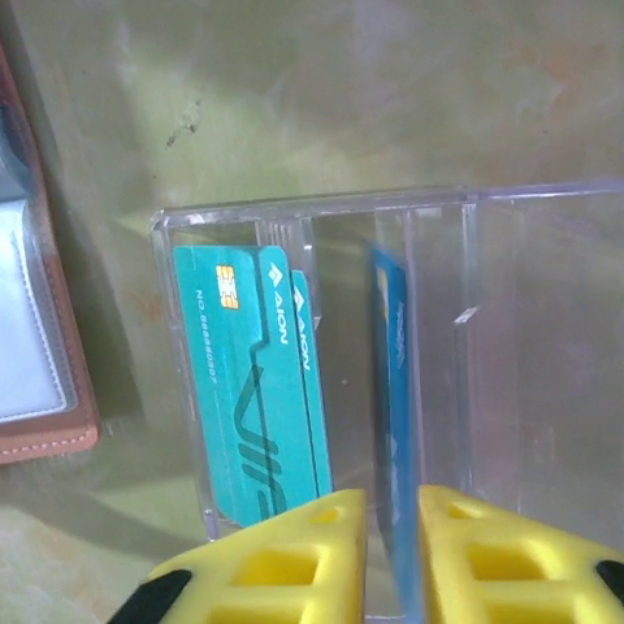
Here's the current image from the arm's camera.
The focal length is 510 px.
**Based on the wrist camera, what up or down move of the end effector aligns it with the teal credit card at pixel (242,317), in inches? Just the number. Count up as positive.**
+0.7

**Is 2 in more than the distance from the fingertips to the card holder at pixel (29,406)? Return a boolean.**
false

**To get my fingers lined up with the teal credit card at pixel (242,317), which way and how far do I move sideways, in inches? Just the number. Count right as positive.**
-1.5

**Given the gripper's current pointing direction, how far ahead of the fingertips is the teal credit card at pixel (242,317), in inches? Just the number.**
1.8

